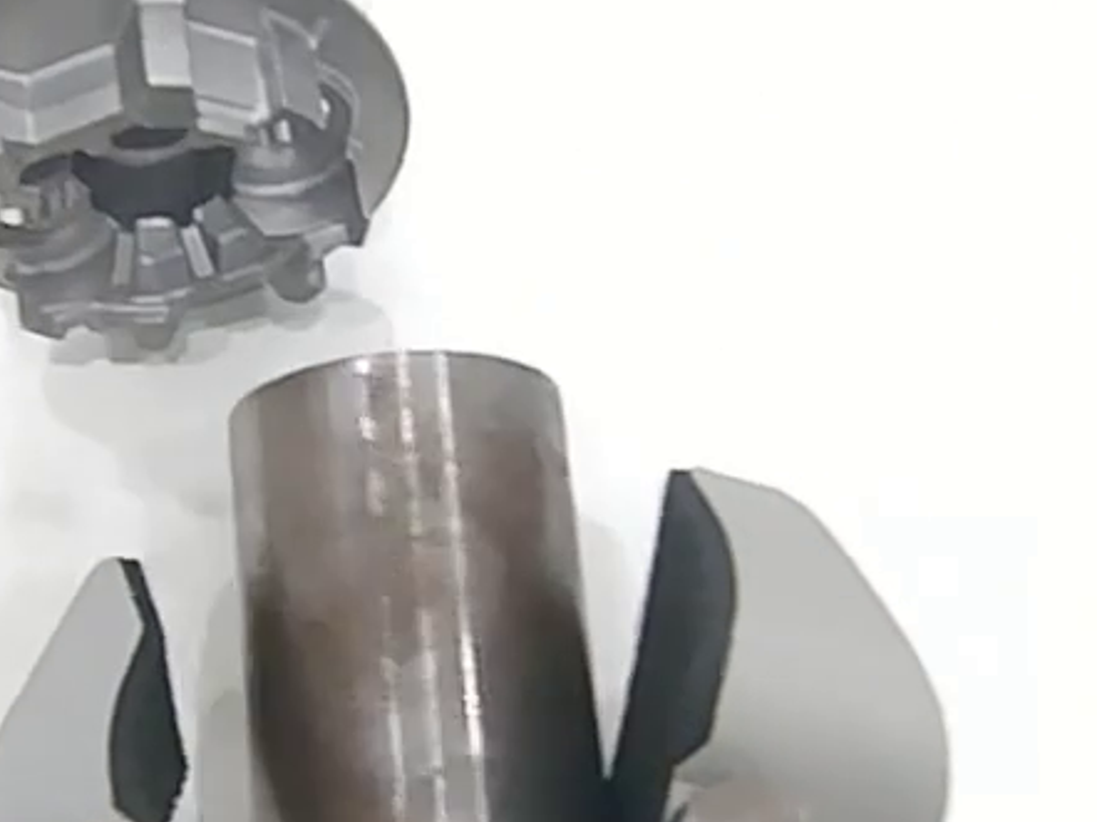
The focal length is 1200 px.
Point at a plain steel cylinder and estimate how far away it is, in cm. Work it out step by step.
Pixel: (410, 530)
Endpoints: (247, 624), (579, 600)
Size in pixels = √((579 − 247)² + (624 − 600)²) = 333 px
Actual size ≈ 3.1 cm
Distance = focal length × actual size ÷ size in pixels = 1200 × 3.1 ÷ 333 = 11.2 cm
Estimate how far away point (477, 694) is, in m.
0.106
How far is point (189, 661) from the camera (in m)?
0.154
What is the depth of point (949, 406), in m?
0.160
